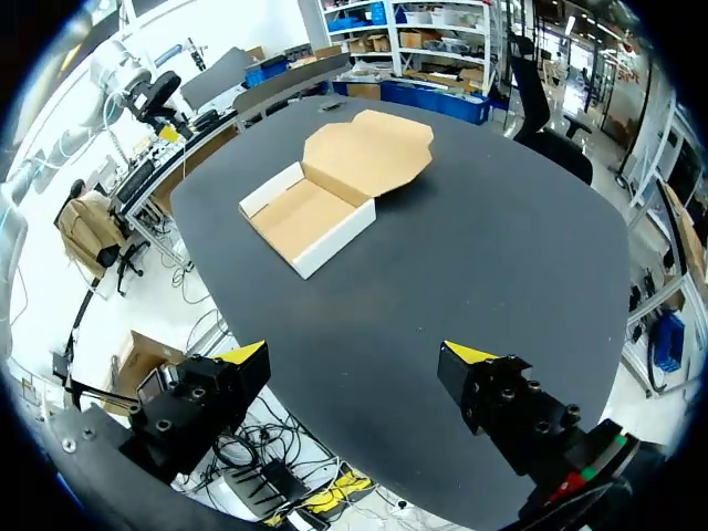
In terms of distance to the camera, between pixel (377, 108) and pixel (426, 409) the larger belongs to pixel (377, 108).
The real-world distance between pixel (204, 137) and pixel (426, 409) is approximately 1598 mm.
In this image, the depth of pixel (204, 137) is roughly 1033 mm.
For pixel (412, 127) versus pixel (290, 364), the deeper object is pixel (412, 127).
The distance from the camera to pixel (455, 208) comes out to 336 mm.
Between pixel (412, 127) and pixel (290, 364), the distance is 414 mm.
